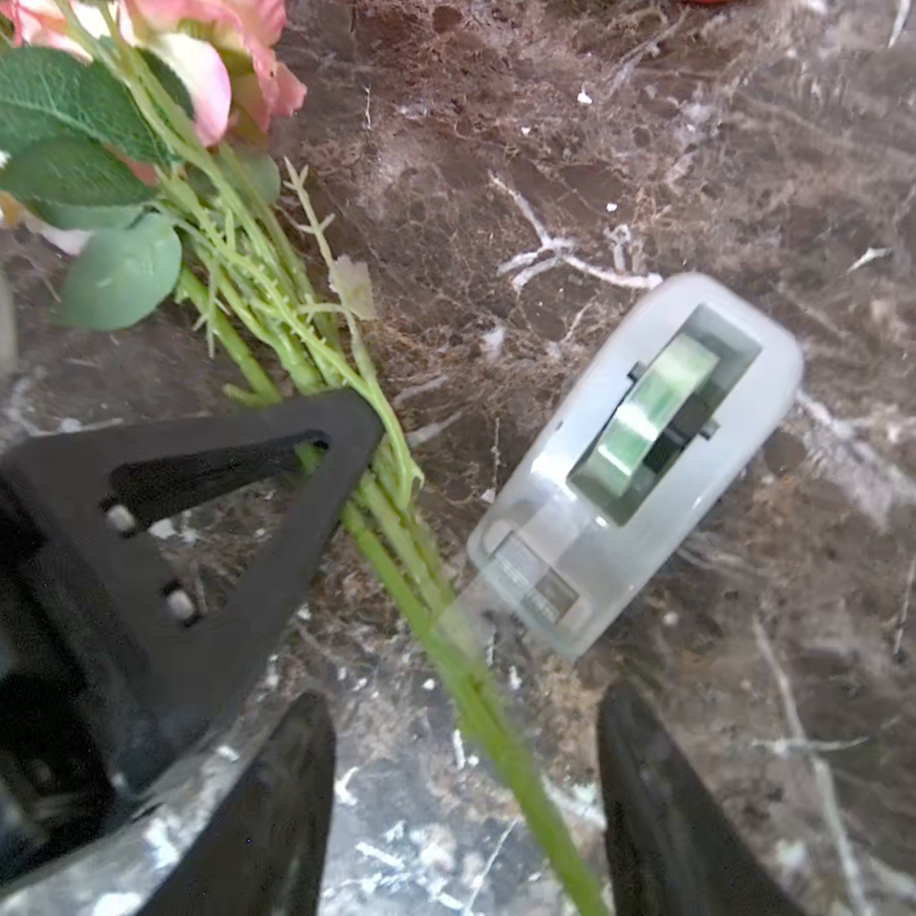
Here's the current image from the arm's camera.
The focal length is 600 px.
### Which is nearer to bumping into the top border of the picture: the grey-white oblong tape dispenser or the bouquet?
the bouquet

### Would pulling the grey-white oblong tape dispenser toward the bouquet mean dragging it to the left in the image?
yes

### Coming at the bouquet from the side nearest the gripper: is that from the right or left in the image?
right

